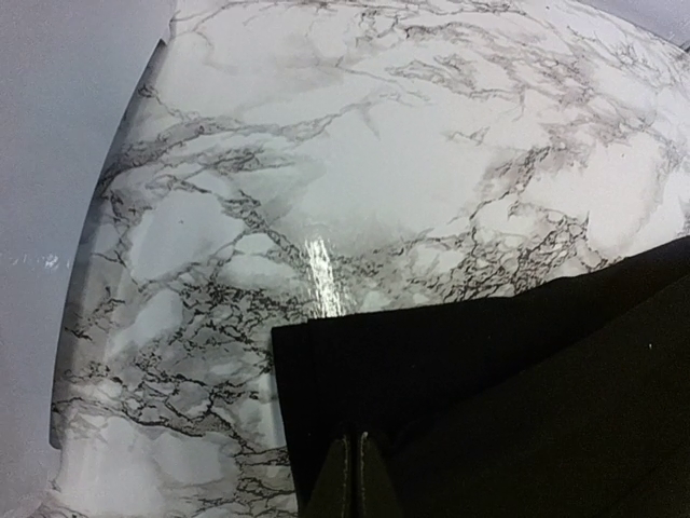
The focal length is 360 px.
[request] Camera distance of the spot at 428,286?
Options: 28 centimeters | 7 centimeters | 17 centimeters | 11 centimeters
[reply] 17 centimeters
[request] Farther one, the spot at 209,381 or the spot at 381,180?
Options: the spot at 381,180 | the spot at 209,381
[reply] the spot at 381,180
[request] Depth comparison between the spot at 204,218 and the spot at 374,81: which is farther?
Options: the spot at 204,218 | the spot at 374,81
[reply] the spot at 374,81
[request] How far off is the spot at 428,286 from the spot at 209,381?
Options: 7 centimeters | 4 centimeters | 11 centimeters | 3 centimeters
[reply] 11 centimeters
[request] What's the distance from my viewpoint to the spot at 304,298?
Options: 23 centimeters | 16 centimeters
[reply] 16 centimeters
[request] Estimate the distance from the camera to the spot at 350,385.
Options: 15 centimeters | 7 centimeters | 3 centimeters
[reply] 15 centimeters
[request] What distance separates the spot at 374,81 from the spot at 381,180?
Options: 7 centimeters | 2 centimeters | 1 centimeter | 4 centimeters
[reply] 7 centimeters
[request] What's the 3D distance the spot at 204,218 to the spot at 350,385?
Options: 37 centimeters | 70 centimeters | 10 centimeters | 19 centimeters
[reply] 10 centimeters
